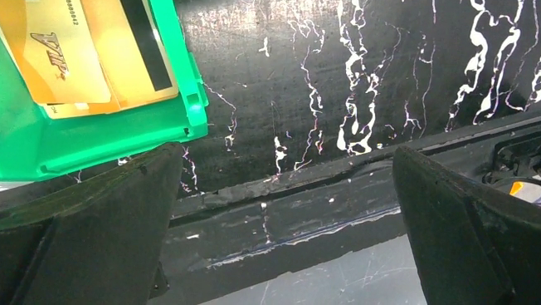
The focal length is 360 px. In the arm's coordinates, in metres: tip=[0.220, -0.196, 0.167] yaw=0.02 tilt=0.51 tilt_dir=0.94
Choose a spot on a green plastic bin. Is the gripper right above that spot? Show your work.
Green plastic bin: pixel (15, 145)
Where the gripper would land: (224, 46)
Gap right in the picture ≈ -0.136 m
Gap up in the picture ≈ -0.031 m
Picture right, in the arm's axes = (cos(yaw), sin(yaw)) = (cos(0.02), sin(0.02)) = (1.000, 0.020)
Picture up, in the arm's axes = (-sin(yaw), cos(yaw)) = (-0.020, 1.000)
Move = gap right × picture right + gap up × picture up = -0.136 × (1.000, 0.020) + (-0.031) × (-0.020, 1.000) = (-0.135, -0.034) m
Target = tip + move = (0.220, -0.196) + (-0.135, -0.034) = (0.085, -0.230) m
Length of the move = √((-0.135)² + (-0.034)²) = 0.139 m
Lined up (within 0.02 m)? 0.139 ≥ 0.02, so no
